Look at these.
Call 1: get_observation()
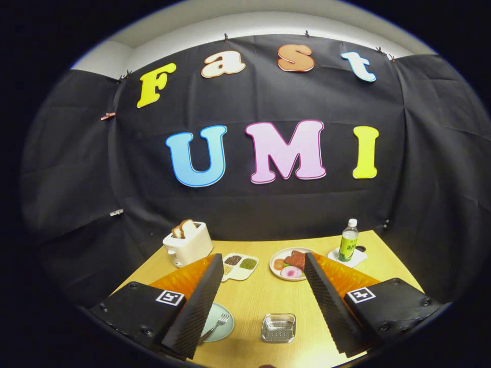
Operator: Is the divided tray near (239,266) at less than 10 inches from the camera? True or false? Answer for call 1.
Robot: false
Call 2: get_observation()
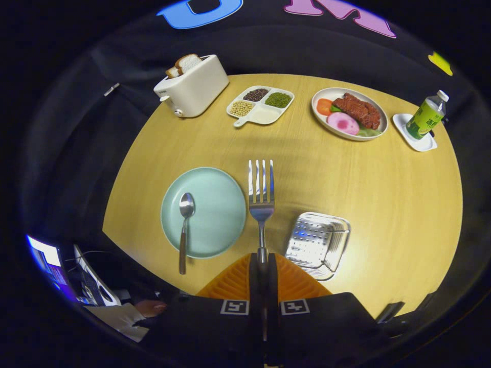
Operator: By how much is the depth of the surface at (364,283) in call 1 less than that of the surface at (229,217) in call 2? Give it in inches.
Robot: 9.9 inches
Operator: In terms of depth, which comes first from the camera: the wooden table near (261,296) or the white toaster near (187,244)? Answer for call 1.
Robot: the wooden table
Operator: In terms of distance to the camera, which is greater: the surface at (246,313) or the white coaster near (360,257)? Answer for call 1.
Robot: the white coaster near (360,257)
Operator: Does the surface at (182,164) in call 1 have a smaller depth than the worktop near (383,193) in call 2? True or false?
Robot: false
